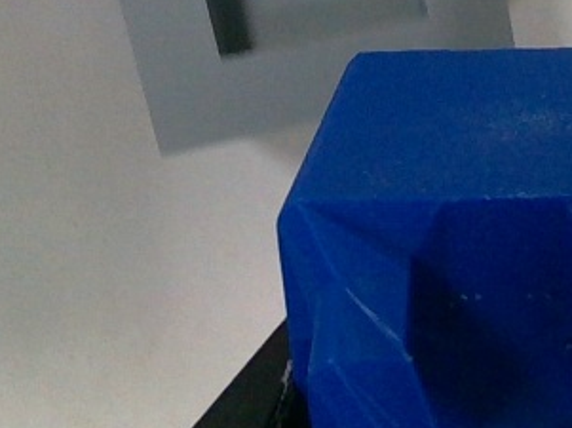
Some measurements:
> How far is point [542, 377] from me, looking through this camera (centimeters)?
~7.1 cm
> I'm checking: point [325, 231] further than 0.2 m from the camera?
no
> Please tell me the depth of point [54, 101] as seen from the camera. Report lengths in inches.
~10.7 in
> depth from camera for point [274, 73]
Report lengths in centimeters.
~18.6 cm
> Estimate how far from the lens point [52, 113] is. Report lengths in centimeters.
~27.2 cm
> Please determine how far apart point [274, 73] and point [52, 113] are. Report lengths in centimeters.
~11.5 cm
